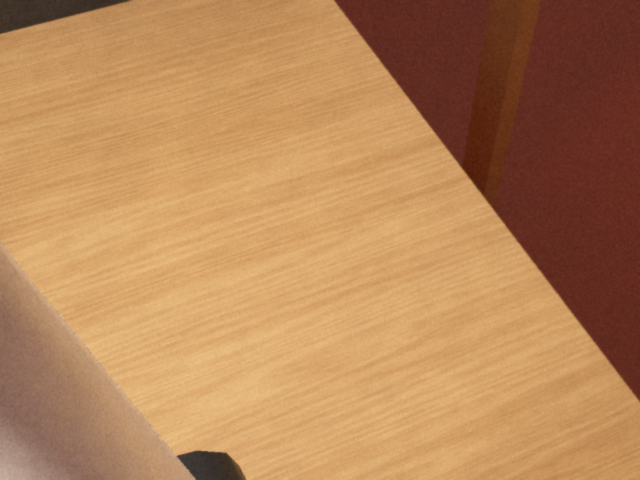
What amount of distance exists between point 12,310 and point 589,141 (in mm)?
1753

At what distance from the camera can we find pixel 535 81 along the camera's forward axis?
192.4cm

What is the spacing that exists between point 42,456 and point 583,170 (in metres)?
1.674

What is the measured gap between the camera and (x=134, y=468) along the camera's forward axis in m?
0.246

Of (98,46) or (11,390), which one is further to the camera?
(98,46)

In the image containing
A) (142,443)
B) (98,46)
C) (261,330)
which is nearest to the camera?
(142,443)

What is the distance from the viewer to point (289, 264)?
2.223ft

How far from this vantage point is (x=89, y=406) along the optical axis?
21.9 cm

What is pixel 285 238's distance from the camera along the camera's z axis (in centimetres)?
69.5

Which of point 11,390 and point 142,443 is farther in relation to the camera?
point 142,443

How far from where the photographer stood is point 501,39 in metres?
1.387

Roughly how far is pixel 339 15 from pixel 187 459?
0.595 m

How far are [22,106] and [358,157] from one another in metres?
0.333

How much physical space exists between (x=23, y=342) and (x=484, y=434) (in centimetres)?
44.8

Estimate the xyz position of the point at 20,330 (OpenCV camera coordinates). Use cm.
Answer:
(-6.7, 2.0, 18.6)

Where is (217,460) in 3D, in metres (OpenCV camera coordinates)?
(-0.053, 0.115, 0.431)

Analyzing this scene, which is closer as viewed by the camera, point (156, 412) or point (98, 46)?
point (156, 412)

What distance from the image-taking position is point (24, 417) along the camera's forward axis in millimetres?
189

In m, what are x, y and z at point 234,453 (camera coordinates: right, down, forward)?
(-0.059, 0.148, 0.574)

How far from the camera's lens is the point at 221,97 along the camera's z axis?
80.9 cm

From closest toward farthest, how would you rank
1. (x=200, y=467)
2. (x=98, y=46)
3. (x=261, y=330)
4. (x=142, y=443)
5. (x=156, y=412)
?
(x=142, y=443)
(x=200, y=467)
(x=156, y=412)
(x=261, y=330)
(x=98, y=46)

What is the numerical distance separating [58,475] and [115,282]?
0.474m

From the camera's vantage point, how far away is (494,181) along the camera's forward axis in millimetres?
1616
